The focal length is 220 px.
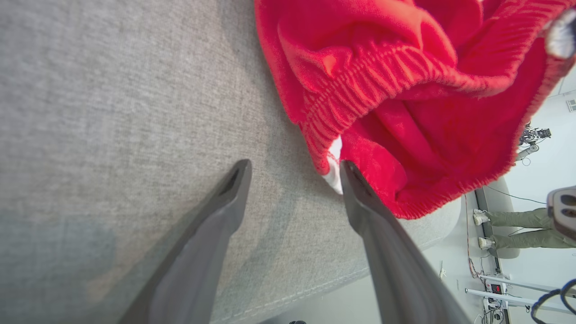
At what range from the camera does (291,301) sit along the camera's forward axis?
0.451 feet

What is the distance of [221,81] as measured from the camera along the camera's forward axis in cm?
8.8

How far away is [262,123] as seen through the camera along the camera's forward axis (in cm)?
10.2

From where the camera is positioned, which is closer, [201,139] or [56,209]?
[56,209]

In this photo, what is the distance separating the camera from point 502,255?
223.1cm

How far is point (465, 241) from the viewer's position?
6.170 feet

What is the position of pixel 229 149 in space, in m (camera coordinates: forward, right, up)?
(0.091, -0.024, 0.003)

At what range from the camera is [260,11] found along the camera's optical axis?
0.285 feet

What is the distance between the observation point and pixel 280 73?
93mm

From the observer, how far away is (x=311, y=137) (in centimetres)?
9.2

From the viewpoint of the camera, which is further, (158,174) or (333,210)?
(333,210)

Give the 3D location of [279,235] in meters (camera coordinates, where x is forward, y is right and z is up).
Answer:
(0.116, -0.004, -0.042)

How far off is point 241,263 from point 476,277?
256.2cm

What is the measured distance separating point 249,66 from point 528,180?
357.0 cm

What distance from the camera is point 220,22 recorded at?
8.8 centimetres

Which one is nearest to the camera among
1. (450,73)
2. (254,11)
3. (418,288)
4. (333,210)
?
(418,288)

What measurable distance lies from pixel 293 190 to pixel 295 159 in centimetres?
1.7

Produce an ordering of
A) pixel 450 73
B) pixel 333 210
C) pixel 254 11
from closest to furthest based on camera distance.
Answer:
pixel 450 73
pixel 254 11
pixel 333 210

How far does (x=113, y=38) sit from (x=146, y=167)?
0.132 feet

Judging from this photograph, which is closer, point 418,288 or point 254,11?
point 418,288

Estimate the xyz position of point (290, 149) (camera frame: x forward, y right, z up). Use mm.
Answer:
(116, 2, 3)

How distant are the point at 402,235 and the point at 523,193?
3529 millimetres

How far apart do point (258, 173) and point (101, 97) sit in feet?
0.205
